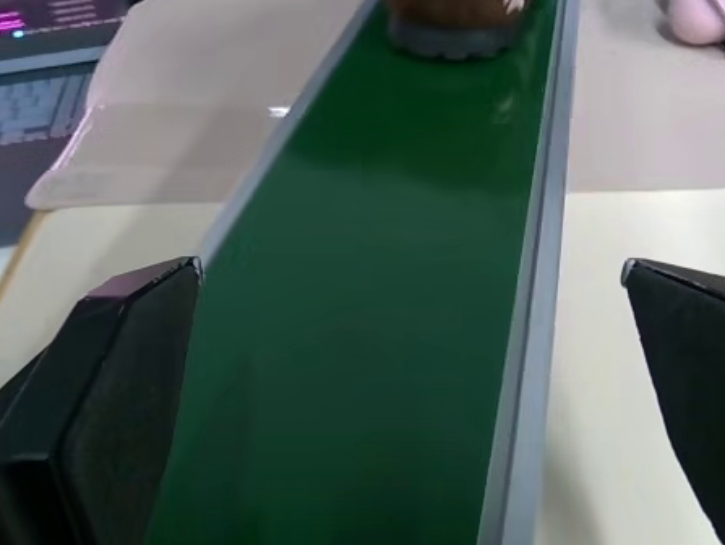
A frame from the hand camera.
Of point <86, 141> and point <521, 292>, which has the smaller depth? -> Point <521, 292> is nearer the lens.
How far is point <90, 497> to point <526, 513>? -> About 0.08m.
how far away is point <90, 497> from the camera in this shot -> 0.06m.
